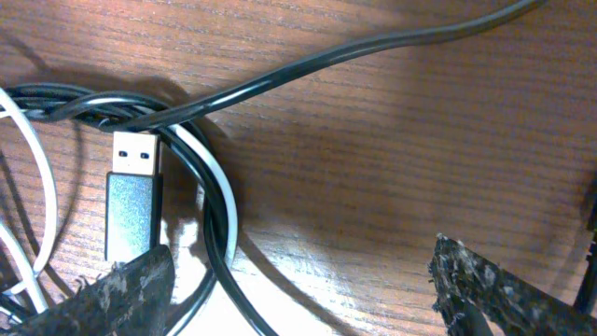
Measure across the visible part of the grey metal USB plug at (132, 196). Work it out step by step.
Physical size: about 1.7 cm
Edges: (107, 196), (161, 198)
Apparent size = sqrt((161 - 107)^2 + (198 - 196)^2) = 54 px
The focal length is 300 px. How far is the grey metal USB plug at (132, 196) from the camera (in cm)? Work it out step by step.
Depth = focal length * physical size / apparent size = 300 * 1.7 / 54 = 9.4 cm
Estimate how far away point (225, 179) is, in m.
0.103
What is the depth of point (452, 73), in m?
0.102
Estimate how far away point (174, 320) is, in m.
0.112
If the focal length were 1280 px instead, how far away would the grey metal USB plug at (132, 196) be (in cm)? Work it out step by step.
Depth = focal length * physical size / apparent size = 1280 * 1.7 / 54 = 40.3 cm
